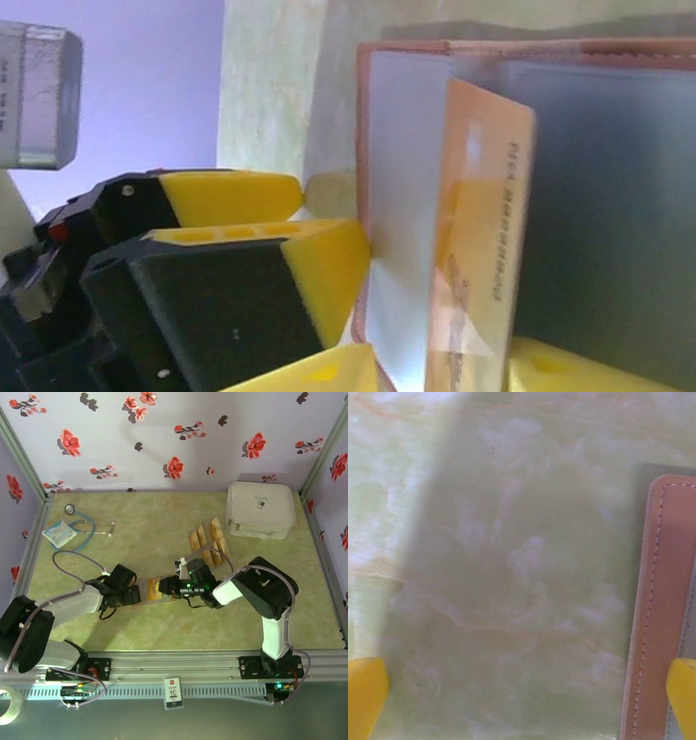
[request] Is the tool tip closer to the thin orange credit card at (479,261) or the flat reddish-brown leather card holder at (604,52)?
[reply] Looks like the thin orange credit card.
